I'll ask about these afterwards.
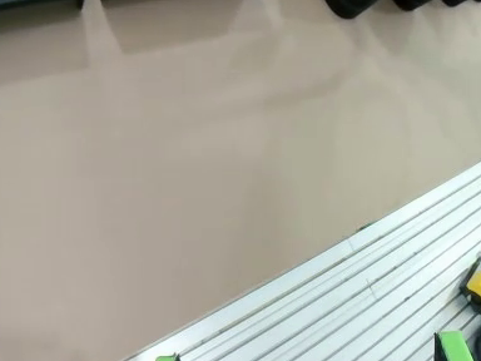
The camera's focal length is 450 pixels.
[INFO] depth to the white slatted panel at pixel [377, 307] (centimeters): 71
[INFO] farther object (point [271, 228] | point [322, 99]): point [322, 99]
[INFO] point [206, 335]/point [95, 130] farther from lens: point [206, 335]
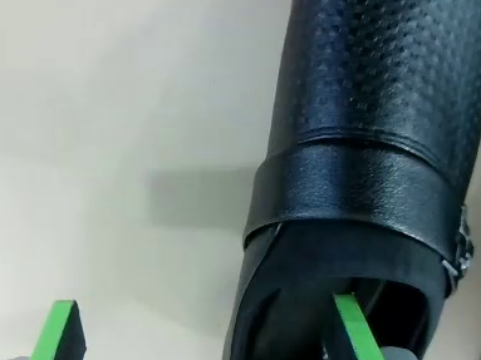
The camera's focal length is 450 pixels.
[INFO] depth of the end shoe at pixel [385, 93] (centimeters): 13
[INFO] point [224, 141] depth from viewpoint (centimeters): 20
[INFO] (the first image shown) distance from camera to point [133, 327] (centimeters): 44
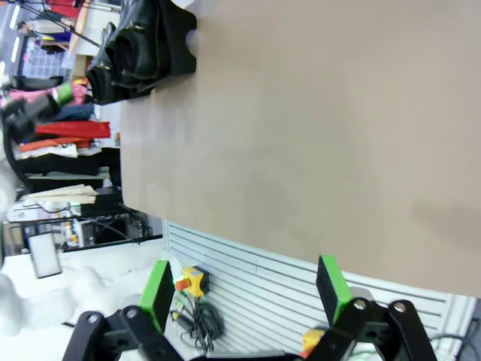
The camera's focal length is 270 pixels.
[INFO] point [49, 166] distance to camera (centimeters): 158
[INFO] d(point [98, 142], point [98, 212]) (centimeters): 122
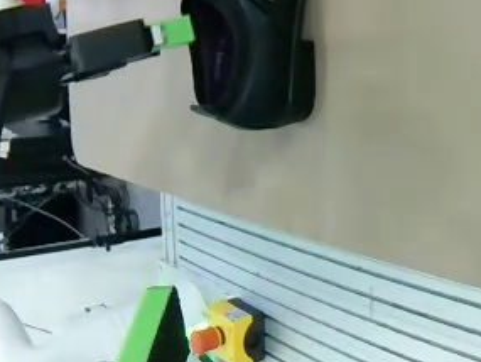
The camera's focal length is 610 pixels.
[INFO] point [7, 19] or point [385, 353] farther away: point [385, 353]
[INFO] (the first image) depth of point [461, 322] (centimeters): 78
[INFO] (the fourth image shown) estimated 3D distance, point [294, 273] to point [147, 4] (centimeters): 41
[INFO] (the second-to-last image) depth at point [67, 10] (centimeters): 285
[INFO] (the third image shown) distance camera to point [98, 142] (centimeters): 194
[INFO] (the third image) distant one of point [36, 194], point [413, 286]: point [36, 194]
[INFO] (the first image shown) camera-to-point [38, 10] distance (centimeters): 48
